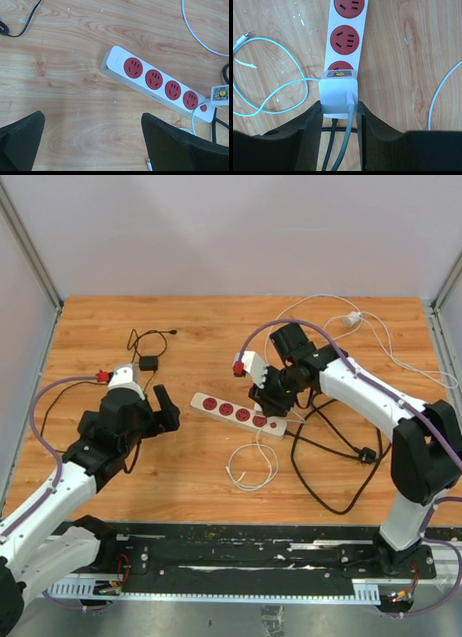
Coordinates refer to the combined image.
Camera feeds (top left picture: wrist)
**Question:** is the plug at (225, 96) left of the jaws
True or false?
**Answer:** false

**Question:** How far must I push the gripper forward so the fingertips line up with the plug at (225, 96)? Roughly is fine. Reply in plain English.
**Answer:** About 8 cm, forward only.

